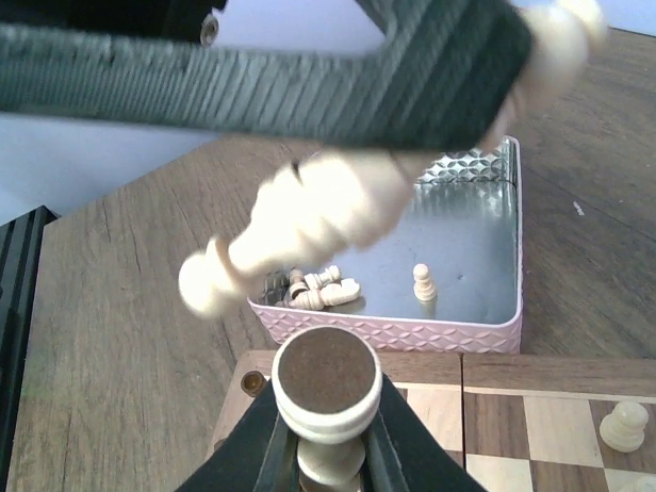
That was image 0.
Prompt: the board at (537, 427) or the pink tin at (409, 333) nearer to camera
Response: the board

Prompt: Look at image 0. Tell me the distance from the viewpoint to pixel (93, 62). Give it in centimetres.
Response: 4.8 cm

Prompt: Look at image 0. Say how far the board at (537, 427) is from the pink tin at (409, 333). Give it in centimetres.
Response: 7.8 cm

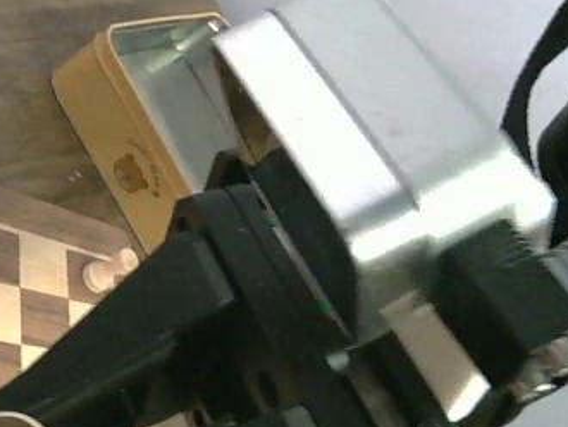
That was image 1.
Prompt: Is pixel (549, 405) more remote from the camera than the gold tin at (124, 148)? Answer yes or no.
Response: yes

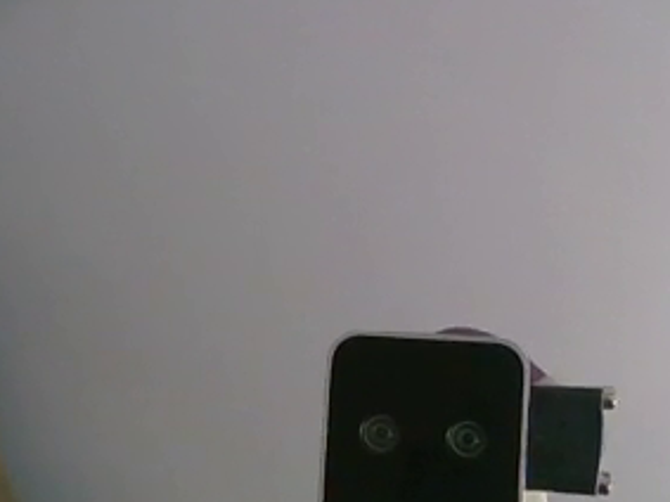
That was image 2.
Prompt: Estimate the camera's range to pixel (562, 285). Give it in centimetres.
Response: 71.5 cm

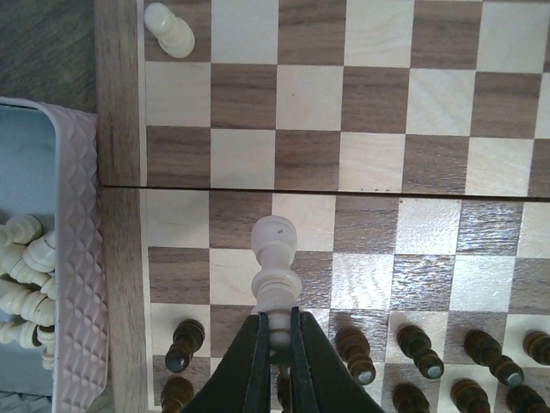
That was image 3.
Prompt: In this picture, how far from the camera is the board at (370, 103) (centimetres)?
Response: 15.7 cm

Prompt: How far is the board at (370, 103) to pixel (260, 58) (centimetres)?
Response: 5.5 cm

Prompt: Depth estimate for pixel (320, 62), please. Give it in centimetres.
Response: 15.5 cm

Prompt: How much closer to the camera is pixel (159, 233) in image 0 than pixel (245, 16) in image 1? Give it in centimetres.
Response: 32.0 cm

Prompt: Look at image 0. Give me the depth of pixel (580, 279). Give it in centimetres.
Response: 27.6 cm

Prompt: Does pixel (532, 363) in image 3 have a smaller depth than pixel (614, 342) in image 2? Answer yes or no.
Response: yes

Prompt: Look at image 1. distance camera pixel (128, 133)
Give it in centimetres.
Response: 43.2 cm

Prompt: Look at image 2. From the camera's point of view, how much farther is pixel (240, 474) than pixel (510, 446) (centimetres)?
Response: 56.2 cm

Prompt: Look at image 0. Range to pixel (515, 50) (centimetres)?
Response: 4.5 cm

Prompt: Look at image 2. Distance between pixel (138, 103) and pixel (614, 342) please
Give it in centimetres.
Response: 43.6 cm

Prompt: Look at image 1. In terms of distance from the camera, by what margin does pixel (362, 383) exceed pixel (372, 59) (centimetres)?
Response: 4.4 cm

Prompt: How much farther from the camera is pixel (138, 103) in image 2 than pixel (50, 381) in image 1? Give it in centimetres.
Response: 67.1 cm

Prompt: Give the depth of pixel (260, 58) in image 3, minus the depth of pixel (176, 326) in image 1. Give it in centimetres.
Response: 2.3 cm

